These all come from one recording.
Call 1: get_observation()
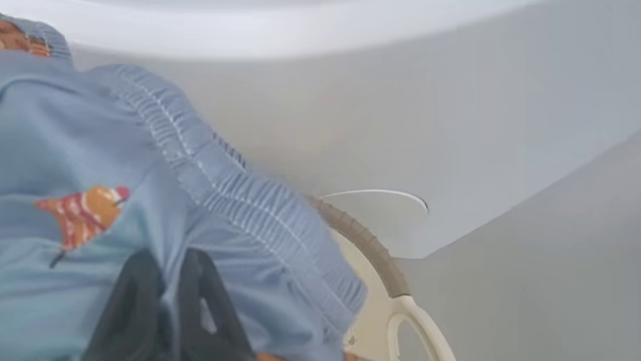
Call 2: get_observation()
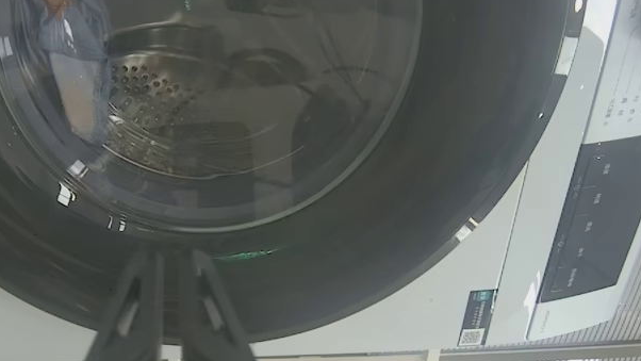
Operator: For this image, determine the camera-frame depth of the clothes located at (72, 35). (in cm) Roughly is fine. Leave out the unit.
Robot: 36
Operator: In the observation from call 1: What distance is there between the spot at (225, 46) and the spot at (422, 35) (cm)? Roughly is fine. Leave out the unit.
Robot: 8
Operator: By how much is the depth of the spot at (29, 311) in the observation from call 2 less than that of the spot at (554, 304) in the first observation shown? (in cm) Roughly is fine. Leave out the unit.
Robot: 10
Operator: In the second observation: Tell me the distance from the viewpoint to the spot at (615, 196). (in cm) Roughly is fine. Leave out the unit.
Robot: 45
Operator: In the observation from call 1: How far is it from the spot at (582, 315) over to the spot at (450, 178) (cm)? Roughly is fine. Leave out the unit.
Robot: 28
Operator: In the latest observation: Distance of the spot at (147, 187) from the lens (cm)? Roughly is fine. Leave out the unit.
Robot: 39
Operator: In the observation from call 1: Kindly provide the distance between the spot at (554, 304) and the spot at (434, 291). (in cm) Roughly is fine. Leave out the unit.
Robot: 11
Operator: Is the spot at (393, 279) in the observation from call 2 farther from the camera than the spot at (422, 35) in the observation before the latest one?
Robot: Yep
